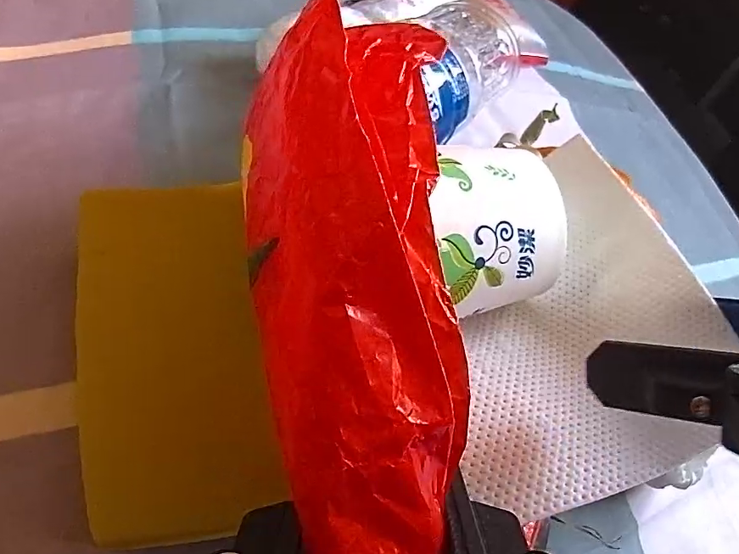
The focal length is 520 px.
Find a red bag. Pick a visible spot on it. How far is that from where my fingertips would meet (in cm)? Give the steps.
Where the fingertips would meet: at (374, 476), depth ≈ 13.1 cm
Red bag: at (365, 357), depth ≈ 8.5 cm
Forward = object depth - fingertip depth = 8.5 - 13.1 = -4.6 cm
Right of the fingertips ≈ -0.1 cm
Down from the fingertips ≈ -3.2 cm
Straight-line distance = sqrt(forward^2 + right^2 + down^2) = sqrt((-4.6)^2 + (-0.1)^2 + (-3.2)^2) = 5.6 cm
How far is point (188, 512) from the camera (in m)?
0.11
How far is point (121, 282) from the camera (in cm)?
13.3
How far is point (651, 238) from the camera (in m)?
0.17
